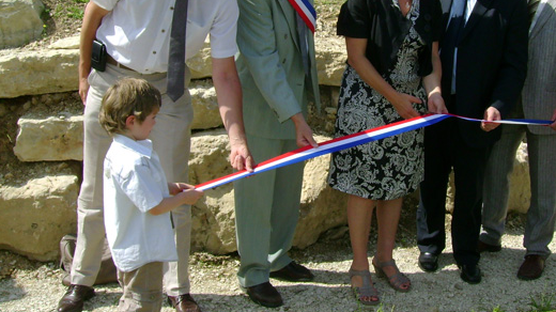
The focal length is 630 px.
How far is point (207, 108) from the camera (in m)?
4.566
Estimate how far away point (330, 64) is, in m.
4.820
